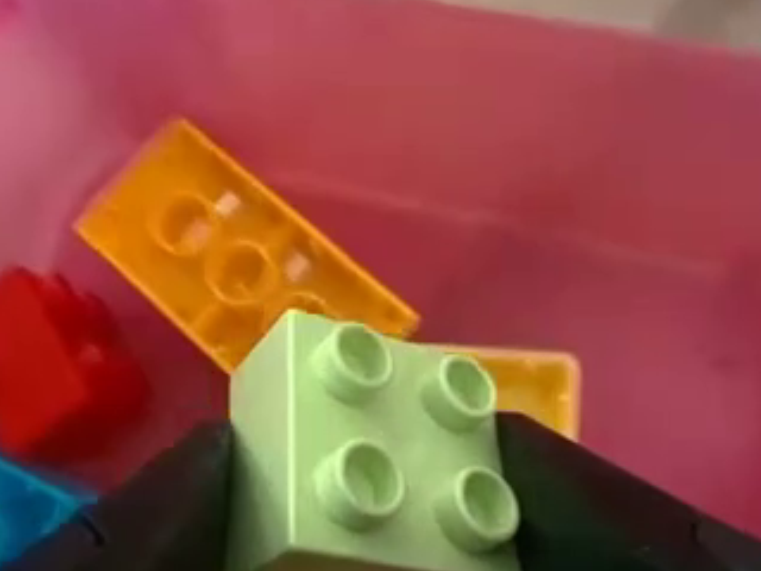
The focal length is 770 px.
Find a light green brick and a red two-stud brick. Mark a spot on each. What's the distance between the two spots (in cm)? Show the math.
Light green brick: pixel (374, 515), depth ≈ 8.2 cm
Red two-stud brick: pixel (46, 365), depth ≈ 14.6 cm
Offset across the image ≈ 5.7 cm
Depth offset = 14.6 − 8.2 = 6.4 cm
Straight-line distance = √(offset across the image² + depth offset²) = √(5.7² + 6.4²) = 8.6 cm
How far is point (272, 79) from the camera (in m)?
0.14
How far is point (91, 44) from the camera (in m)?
0.15
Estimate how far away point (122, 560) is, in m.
0.07
